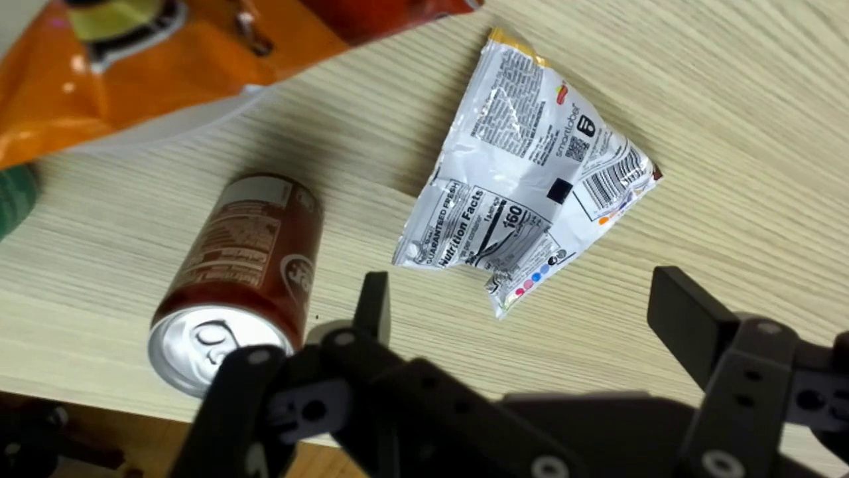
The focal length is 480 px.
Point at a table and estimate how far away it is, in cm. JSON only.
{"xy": [763, 99], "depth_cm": 25.8}
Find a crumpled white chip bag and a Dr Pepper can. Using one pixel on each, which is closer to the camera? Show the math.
Crumpled white chip bag: at (530, 166), depth ≈ 24.3 cm
Dr Pepper can: at (249, 246), depth ≈ 19.9 cm
Compare the depths: 19.9 < 24.3
Closer: Dr Pepper can
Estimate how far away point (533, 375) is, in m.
0.369
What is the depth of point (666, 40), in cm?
23.6
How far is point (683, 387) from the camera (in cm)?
39.6
